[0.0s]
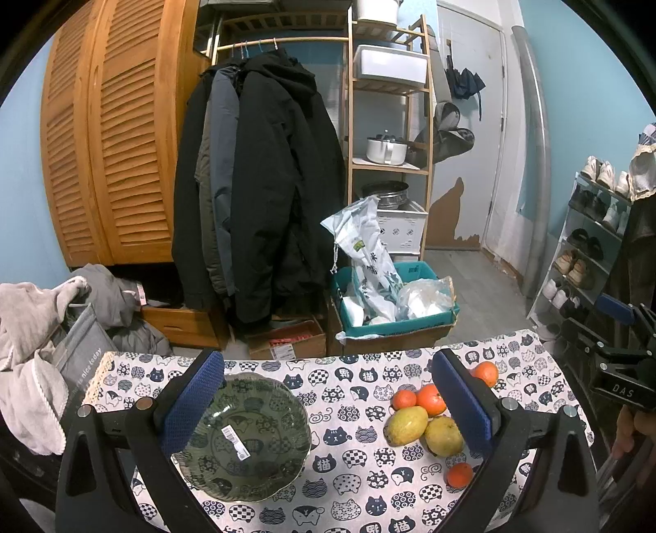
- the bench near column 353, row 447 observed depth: 34 cm
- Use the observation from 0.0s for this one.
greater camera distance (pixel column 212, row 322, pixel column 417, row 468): pixel column 212, row 322
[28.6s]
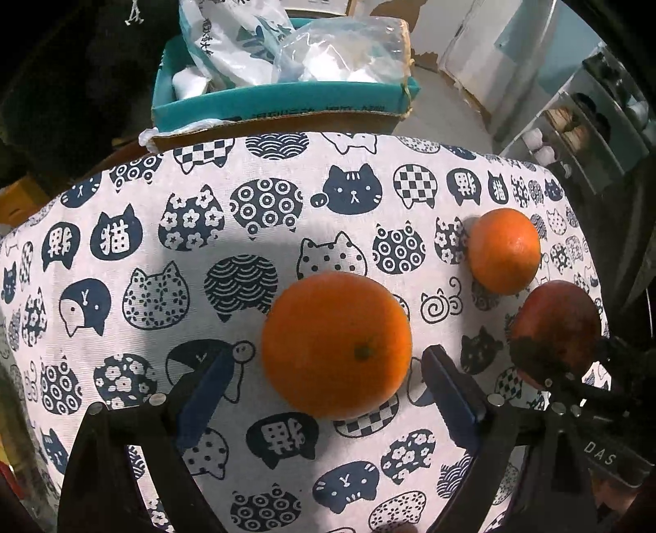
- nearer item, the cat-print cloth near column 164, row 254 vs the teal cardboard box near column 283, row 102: the cat-print cloth
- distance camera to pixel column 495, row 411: 6 cm
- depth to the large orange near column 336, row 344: 8 cm
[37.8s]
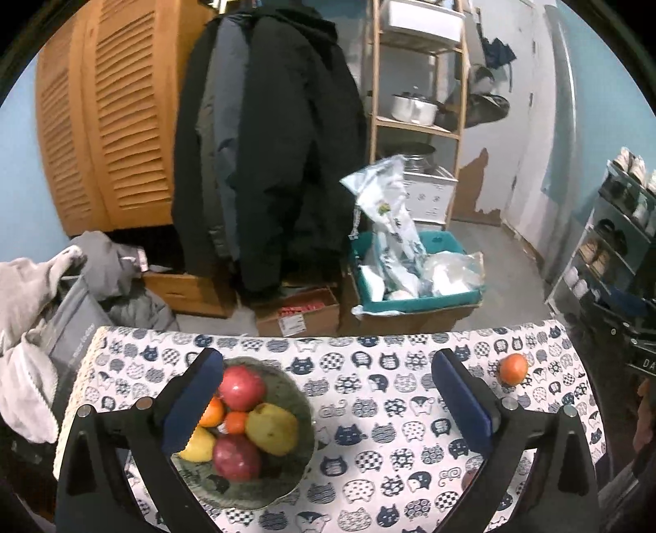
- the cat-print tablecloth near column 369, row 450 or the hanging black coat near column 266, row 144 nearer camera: the cat-print tablecloth
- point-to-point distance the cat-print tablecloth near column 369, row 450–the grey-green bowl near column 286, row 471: 12 cm
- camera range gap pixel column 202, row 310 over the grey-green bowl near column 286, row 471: 60 cm
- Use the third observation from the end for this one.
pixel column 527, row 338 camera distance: 51 cm
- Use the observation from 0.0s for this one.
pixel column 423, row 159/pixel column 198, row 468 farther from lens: pixel column 423, row 159
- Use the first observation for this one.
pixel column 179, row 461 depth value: 27 cm
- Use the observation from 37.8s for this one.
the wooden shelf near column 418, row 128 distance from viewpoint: 63 cm
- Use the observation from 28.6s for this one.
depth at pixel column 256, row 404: 12 cm
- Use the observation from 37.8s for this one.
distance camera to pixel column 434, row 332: 67 cm
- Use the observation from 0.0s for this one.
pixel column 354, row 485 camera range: 28 cm
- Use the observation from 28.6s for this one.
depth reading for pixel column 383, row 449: 12 cm
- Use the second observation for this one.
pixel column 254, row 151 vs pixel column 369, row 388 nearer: pixel column 369, row 388
